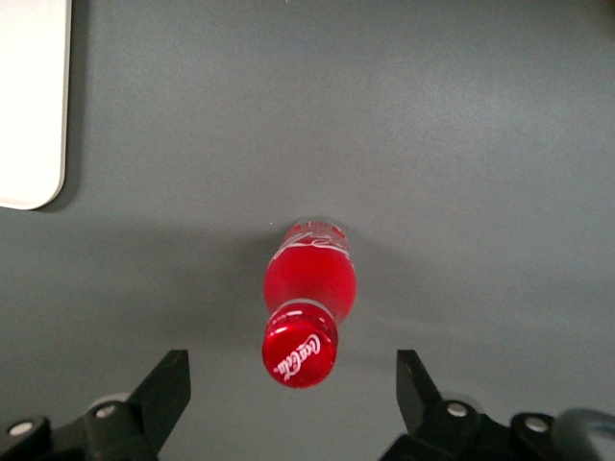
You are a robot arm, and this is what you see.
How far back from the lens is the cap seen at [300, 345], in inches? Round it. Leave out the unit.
5

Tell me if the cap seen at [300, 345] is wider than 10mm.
yep

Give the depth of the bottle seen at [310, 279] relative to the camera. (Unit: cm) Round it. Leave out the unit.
17

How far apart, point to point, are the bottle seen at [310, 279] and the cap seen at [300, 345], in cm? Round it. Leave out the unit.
5

